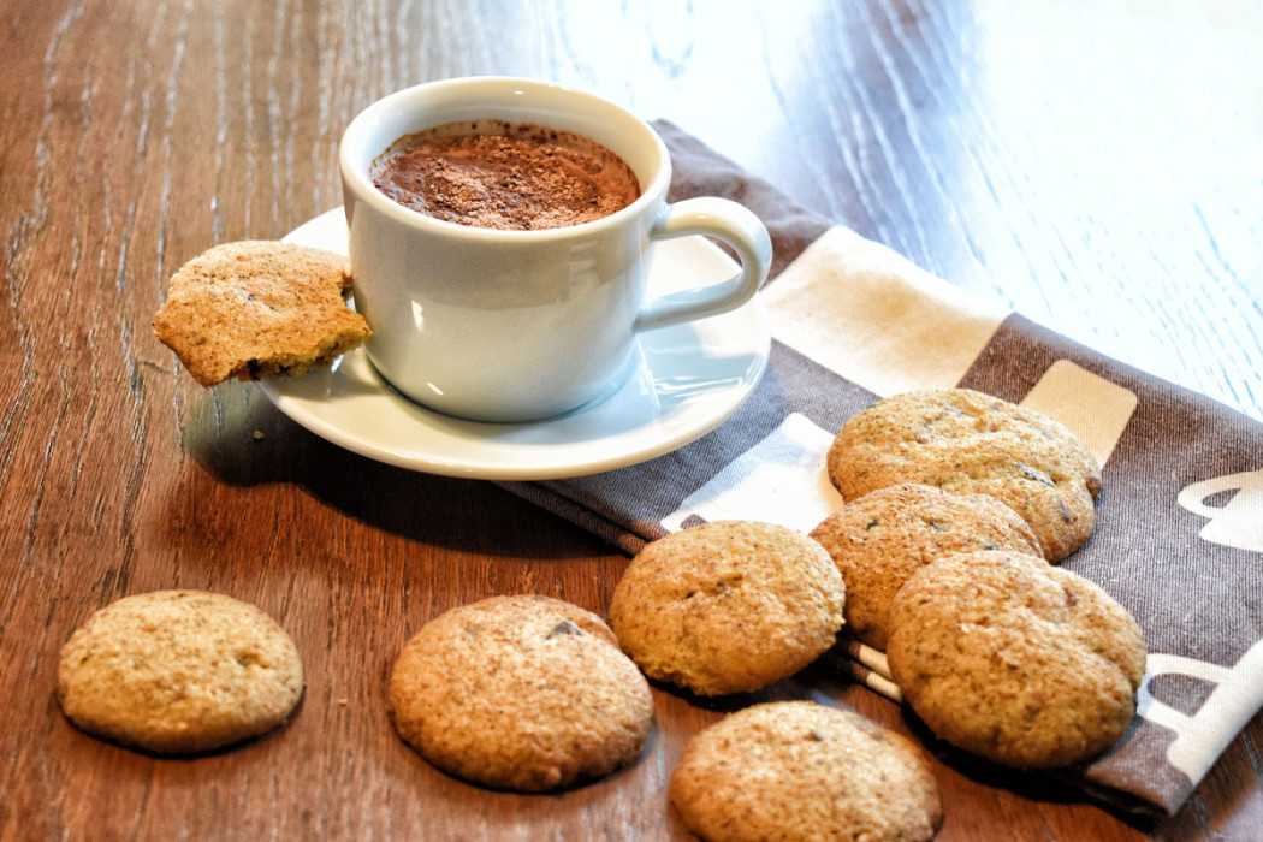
Roughly how long would you say the hot chocolate is? Tell me briefly.
It's about 2.7 in long.
how far away is the cup handle from the camera in this shot
Tell me briefly.
About 18.0 in from the camera.
the cup handle, width
Tell me briefly.
I'd put it at 1.3 in.
